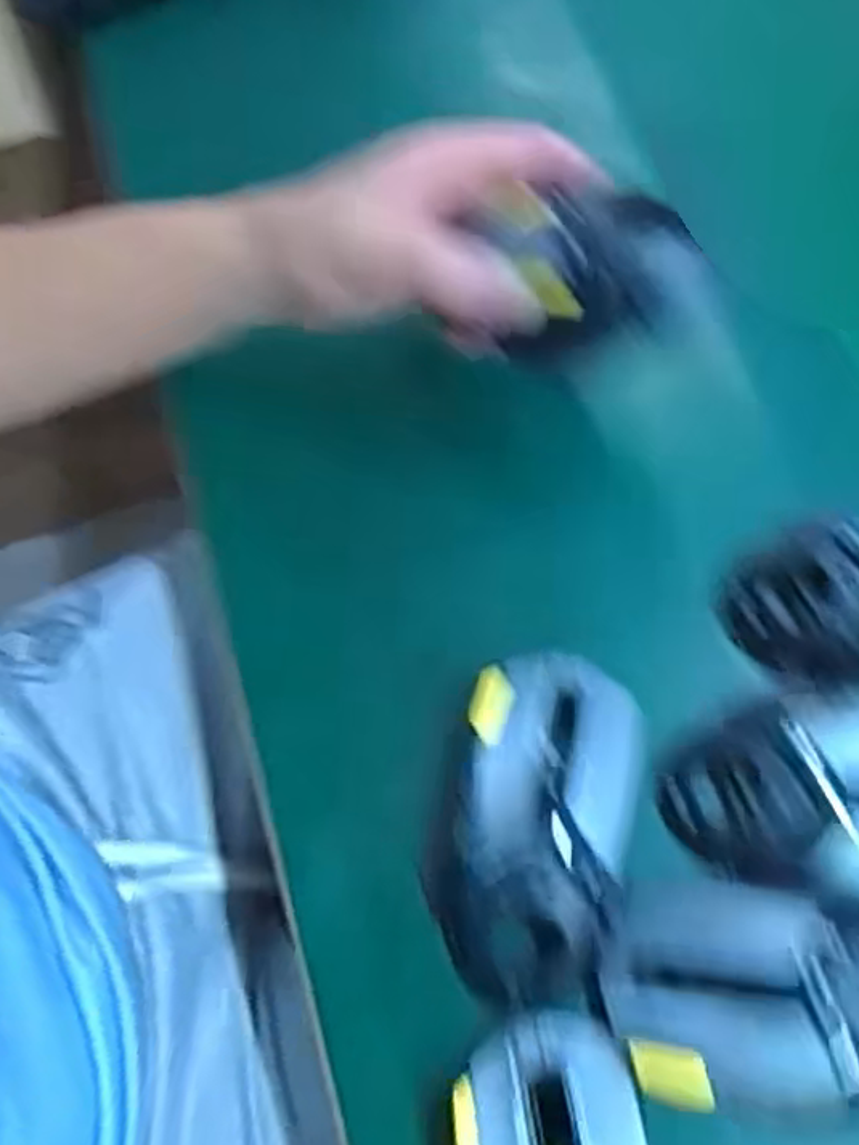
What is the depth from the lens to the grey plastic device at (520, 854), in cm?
35.7
